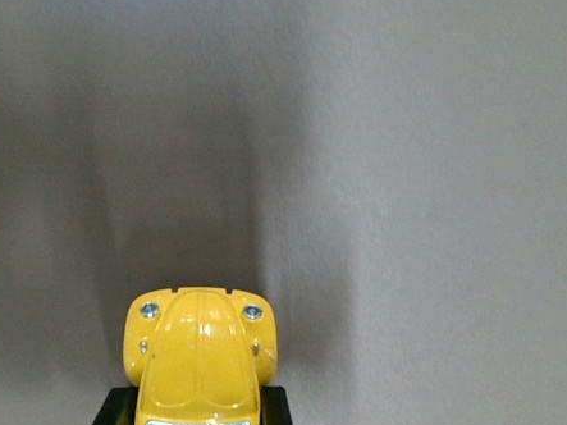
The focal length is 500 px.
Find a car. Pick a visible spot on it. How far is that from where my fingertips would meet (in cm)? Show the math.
Where the fingertips would meet: pixel (198, 410), depth ≈ 16.4 cm
Car: pixel (197, 343), depth ≈ 14.2 cm
Forward = object depth - fingertip depth = 14.2 - 16.4 = -2.2 cm
Right of the fingertips ≈ 0.1 cm
Down from the fingertips ≈ -2.7 cm
Distance = √(forward² + right² + down²) = √((-2.2)² + 0.1² + (-2.7)²) = 3.5 cm
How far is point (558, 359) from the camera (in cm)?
16.8
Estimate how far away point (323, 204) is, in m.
0.159
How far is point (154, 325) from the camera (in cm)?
14.9
